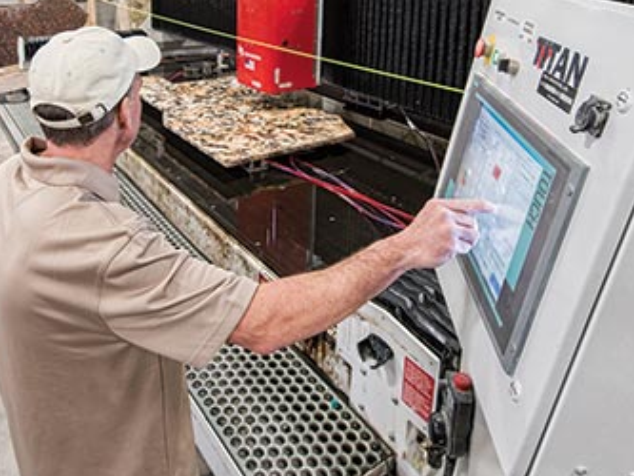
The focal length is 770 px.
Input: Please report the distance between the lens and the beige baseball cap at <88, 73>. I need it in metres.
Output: The camera is separated from the beige baseball cap at <88, 73> by 1.460 metres.
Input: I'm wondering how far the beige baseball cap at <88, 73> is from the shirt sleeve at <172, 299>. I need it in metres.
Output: A straight line from the shirt sleeve at <172, 299> to the beige baseball cap at <88, 73> would be 0.462 metres long.
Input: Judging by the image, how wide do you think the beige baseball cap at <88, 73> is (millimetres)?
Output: The beige baseball cap at <88, 73> is roughly 169 millimetres across.
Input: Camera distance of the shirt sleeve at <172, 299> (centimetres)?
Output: The distance between the lens and the shirt sleeve at <172, 299> is 136.0 centimetres.
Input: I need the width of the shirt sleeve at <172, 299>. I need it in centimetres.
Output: The shirt sleeve at <172, 299> measures 24.8 centimetres across.
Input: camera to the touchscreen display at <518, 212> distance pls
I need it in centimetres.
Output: The distance between the lens and the touchscreen display at <518, 212> is 122.7 centimetres.
